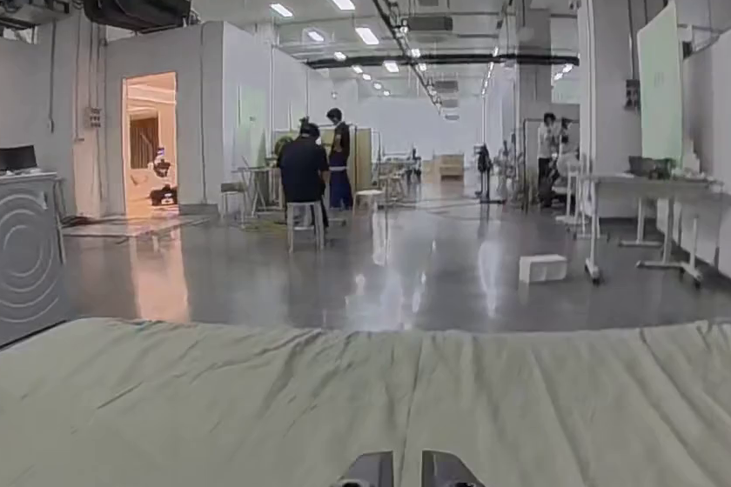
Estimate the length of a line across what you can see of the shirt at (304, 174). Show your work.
Real size ≈ 58.7 cm
Edge pixels: (304, 136), (304, 202)
Size in the image = 202 − 136 = 66 px
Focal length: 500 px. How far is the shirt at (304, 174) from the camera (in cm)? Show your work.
Depth = focal length × real size ÷ size in the image = 500 × 58.7 ÷ 66 = 444.7 cm
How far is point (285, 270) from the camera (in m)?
3.860
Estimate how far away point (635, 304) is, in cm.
274.6
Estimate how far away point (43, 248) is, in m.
2.162
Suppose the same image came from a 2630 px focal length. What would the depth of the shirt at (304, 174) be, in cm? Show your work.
Depth = focal length × real size ÷ size in the image = 2630 × 58.7 ÷ 66 = 2339.1 cm
